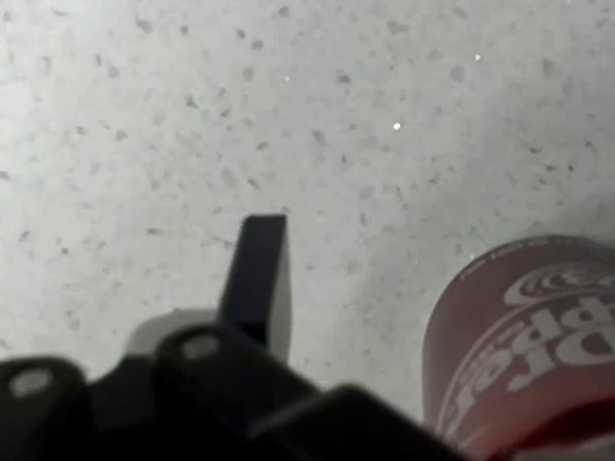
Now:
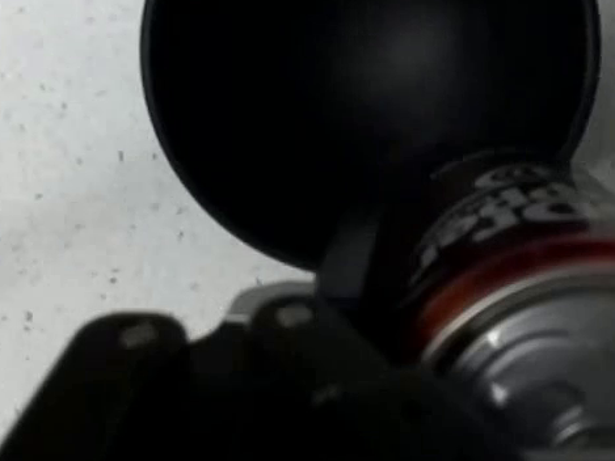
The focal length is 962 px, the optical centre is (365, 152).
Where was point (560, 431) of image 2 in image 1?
moved
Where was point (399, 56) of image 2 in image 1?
out of view
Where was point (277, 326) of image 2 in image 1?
on the gripper
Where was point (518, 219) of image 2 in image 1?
moved
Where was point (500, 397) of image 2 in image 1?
moved
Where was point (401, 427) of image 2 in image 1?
on the gripper
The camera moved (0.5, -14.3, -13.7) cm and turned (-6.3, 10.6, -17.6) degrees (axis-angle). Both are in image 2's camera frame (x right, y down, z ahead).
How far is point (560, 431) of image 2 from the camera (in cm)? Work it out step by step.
Same point in image 1: it moved, so can't triangulate
Depth by eye ≈ 12.8 cm
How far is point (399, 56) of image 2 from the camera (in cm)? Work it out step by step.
Same point in image 1: out of view, so can't triangulate
Depth by eye ≈ 30.8 cm
